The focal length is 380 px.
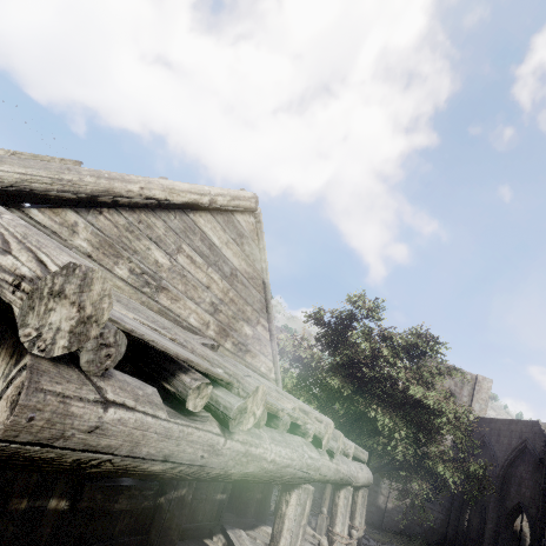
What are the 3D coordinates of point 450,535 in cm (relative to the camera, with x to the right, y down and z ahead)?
(1288, 1924, 2617)

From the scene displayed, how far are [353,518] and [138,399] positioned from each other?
33.5 ft

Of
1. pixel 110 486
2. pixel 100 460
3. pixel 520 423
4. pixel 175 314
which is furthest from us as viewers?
pixel 520 423

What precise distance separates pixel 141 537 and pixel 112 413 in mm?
4527

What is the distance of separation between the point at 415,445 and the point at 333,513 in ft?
34.7

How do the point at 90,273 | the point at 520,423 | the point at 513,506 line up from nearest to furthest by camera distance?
the point at 90,273 < the point at 513,506 < the point at 520,423

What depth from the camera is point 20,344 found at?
1666 mm

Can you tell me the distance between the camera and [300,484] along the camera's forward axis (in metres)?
4.85

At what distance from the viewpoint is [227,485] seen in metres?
7.60

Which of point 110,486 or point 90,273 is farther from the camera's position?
point 110,486

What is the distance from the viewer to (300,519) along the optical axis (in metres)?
4.70

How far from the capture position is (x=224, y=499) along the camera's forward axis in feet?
24.6

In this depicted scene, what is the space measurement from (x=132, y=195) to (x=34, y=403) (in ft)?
12.2

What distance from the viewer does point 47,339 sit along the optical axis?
163 centimetres

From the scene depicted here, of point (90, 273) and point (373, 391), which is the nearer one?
point (90, 273)

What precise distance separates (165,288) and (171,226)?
3.11ft

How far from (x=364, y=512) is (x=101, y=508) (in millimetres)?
8105

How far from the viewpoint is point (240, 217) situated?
23.5 ft

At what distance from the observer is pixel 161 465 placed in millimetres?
2352

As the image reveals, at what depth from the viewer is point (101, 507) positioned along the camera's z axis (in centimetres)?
442

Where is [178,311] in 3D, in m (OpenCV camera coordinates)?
(-1.54, 0.64, 6.06)

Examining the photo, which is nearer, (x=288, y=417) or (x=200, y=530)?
(x=288, y=417)

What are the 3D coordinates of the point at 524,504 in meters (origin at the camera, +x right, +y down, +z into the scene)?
(15.42, 14.27, 22.19)
